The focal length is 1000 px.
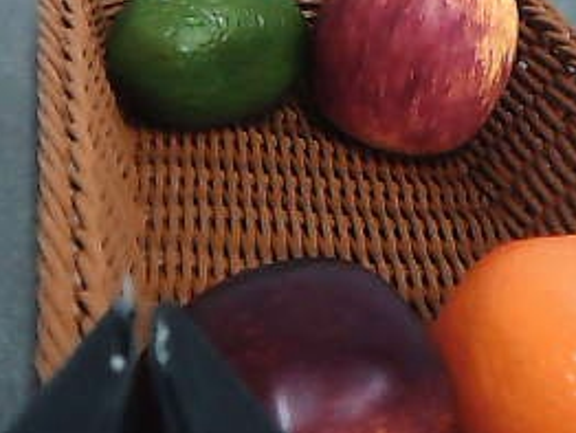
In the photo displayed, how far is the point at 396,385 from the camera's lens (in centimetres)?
21.0

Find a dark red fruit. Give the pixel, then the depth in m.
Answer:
[346,379], 0.206 m

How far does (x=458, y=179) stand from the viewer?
15.06 inches

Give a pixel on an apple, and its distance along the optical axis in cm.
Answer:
[414, 47], 34.1 cm

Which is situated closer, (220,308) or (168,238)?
(220,308)

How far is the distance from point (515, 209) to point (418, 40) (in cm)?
6.8

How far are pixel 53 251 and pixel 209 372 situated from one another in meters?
0.12

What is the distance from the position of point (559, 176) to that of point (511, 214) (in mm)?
22

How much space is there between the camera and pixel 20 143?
1.170ft

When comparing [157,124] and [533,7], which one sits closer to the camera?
[157,124]

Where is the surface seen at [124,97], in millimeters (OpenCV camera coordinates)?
(-57, -41, 346)

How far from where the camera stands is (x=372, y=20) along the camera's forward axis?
1.126 feet

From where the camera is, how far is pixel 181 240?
1.035 feet

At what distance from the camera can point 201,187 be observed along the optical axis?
34.1cm

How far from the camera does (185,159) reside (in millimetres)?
352

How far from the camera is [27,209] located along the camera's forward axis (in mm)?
328

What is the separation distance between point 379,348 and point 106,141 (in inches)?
4.55

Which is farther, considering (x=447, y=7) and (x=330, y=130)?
(x=330, y=130)

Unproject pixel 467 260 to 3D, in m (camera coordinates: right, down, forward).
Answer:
(0.058, 0.014, 0.343)

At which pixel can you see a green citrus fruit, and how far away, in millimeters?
(209, 42), 332 millimeters
